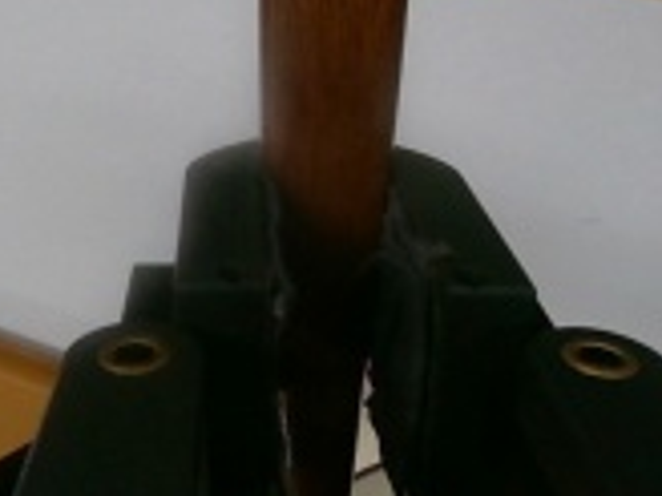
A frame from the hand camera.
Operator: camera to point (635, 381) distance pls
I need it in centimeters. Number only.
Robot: 7.2
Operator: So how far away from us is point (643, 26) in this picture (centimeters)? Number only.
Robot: 35.1
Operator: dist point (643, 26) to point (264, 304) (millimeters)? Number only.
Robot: 317
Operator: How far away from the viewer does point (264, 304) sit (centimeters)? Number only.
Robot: 7.5
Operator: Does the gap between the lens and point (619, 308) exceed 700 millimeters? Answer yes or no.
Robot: no
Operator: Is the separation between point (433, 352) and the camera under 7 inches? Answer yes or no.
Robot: yes
